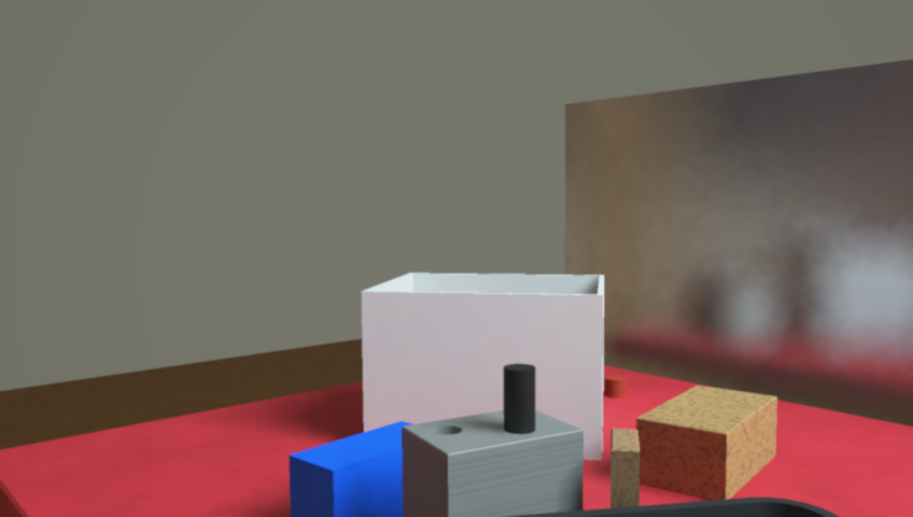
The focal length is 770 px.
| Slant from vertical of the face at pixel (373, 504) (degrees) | 0 |
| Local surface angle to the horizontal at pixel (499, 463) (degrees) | 90 |
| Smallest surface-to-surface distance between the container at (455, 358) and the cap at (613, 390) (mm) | 34 |
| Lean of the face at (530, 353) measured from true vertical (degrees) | 0 |
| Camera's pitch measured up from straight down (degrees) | 86 |
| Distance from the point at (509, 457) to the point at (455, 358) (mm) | 214 |
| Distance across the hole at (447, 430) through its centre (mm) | 15 |
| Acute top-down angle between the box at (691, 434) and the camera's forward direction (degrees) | 37 |
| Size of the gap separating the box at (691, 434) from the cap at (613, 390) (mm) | 135 |
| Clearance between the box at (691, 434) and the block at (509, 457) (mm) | 114 |
